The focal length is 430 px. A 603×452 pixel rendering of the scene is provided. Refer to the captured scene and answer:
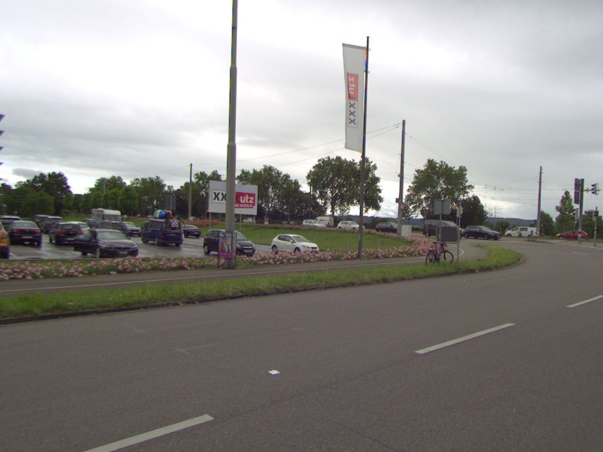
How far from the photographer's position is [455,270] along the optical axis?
17.2m

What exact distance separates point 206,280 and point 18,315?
14.8 feet

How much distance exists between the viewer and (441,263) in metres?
18.0

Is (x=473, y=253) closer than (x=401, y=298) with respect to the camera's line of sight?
No

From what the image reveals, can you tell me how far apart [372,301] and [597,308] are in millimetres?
4682

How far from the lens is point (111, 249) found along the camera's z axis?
66.2 ft

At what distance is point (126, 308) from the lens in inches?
339

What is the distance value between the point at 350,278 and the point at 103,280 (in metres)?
7.12

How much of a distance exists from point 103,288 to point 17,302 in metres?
1.95

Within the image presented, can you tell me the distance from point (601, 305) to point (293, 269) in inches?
362

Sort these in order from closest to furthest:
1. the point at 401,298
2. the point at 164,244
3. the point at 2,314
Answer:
1. the point at 2,314
2. the point at 401,298
3. the point at 164,244

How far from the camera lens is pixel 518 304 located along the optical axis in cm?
951

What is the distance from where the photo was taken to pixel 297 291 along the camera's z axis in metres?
11.4

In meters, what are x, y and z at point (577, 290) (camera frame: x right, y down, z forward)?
(7.66, 1.73, 11.92)

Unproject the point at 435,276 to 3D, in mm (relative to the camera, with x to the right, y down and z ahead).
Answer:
(4940, 1781, 15897)

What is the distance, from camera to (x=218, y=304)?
9.25 metres

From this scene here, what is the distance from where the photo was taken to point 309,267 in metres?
16.4

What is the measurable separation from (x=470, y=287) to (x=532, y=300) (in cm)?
256

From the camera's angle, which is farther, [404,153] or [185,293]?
[404,153]

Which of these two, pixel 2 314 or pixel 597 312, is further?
pixel 597 312

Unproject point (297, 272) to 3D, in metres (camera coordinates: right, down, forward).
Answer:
(-0.14, 1.40, 13.52)

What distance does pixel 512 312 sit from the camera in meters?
8.44

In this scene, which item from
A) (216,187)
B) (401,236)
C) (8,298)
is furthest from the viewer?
(216,187)
